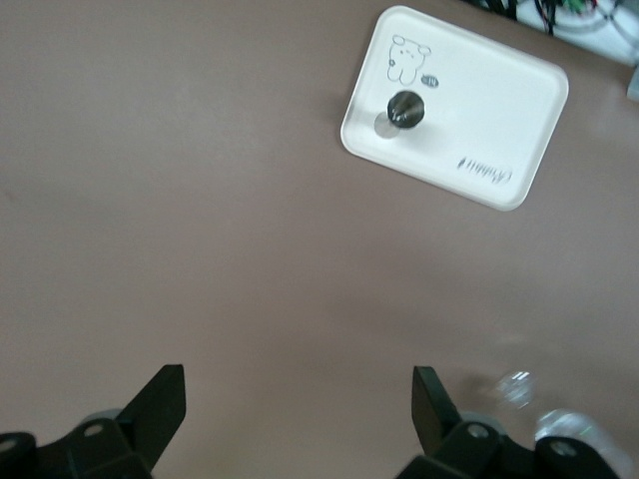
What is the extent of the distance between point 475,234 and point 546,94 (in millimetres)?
236

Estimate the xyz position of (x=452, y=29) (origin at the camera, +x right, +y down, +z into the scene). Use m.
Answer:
(0.190, -0.314, 0.561)

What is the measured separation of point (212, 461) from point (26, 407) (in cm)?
31.2

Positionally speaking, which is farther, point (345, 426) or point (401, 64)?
point (345, 426)

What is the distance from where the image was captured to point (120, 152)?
1.884ft

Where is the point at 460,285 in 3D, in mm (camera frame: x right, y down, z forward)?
(224, 68, 628)

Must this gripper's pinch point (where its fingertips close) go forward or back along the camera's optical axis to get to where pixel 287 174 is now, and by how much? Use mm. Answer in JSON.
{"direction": "forward", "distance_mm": 426}

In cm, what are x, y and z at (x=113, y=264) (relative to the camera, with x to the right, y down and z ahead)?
(-32.5, 3.3, 59.8)

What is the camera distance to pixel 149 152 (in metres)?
0.576

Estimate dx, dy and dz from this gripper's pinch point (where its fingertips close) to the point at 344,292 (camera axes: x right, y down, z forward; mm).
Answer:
(46, 16, 457)

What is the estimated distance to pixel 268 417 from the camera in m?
0.646

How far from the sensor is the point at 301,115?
579 mm

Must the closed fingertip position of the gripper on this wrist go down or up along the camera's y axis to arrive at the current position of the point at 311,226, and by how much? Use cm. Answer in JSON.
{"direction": "up", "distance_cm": 9.0}

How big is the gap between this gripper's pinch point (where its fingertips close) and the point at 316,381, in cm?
50.5

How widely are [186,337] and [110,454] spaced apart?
56.1 centimetres

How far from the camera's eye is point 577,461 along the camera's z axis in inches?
3.58

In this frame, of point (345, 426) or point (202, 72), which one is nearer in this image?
point (202, 72)

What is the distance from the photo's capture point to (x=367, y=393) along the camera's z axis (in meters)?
0.648

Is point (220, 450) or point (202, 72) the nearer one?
point (202, 72)

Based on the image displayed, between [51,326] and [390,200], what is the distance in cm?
57.1

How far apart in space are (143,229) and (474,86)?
21.62 inches

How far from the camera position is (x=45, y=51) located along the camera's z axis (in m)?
0.550

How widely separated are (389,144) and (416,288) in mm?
233

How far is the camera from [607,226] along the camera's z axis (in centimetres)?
62.3

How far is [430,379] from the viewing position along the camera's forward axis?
136 mm
